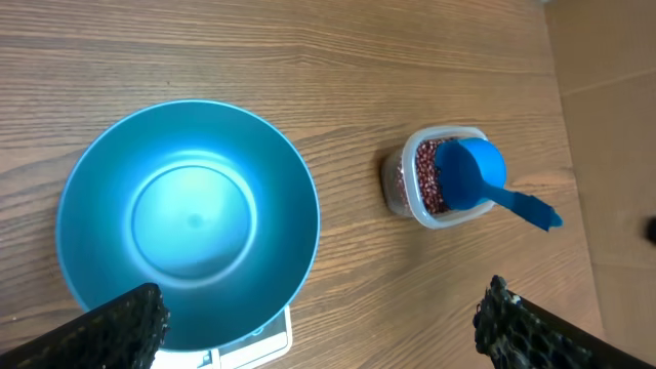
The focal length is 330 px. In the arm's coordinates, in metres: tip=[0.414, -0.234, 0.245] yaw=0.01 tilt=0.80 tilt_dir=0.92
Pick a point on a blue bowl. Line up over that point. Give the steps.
Blue bowl: at (188, 215)
Going straight down, the gripper lands at: (187, 256)
Gap right in the picture: about -0.002 m
Gap up in the picture: about 0.034 m
Picture right, in the arm's axes = (cos(yaw), sin(yaw)) = (cos(0.01), sin(0.01)) = (1.000, 0.010)
Picture up, in the arm's axes = (-sin(yaw), cos(yaw)) = (-0.010, 1.000)
Move = gap right * picture right + gap up * picture up = -0.002 * (1.000, 0.010) + 0.034 * (-0.010, 1.000) = (-0.002, 0.034) m
New position = tip + move = (0.414, -0.234) + (-0.002, 0.034) = (0.412, -0.200) m
Length of the move = sqrt((-0.002)^2 + 0.034^2) = 0.034 m
Lined up already (within 0.02 m)? 0.034 >= 0.02, so no
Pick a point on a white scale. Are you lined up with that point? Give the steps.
White scale: at (264, 346)
Going straight down, the gripper lands at: (187, 256)
Gap right in the picture: about 0.078 m
Gap up in the picture: about -0.090 m
Picture right, in the arm's axes = (cos(yaw), sin(yaw)) = (cos(0.01), sin(0.01)) = (1.000, 0.010)
Picture up, in the arm's axes = (-sin(yaw), cos(yaw)) = (-0.010, 1.000)
Move = gap right * picture right + gap up * picture up = 0.078 * (1.000, 0.010) + (-0.090) * (-0.010, 1.000) = (0.079, -0.089) m
New position = tip + move = (0.414, -0.234) + (0.079, -0.089) = (0.493, -0.323) m
Length of the move = sqrt(0.079^2 + (-0.089)^2) = 0.119 m
Lined up (within 0.02 m)? 0.119 >= 0.02, so no
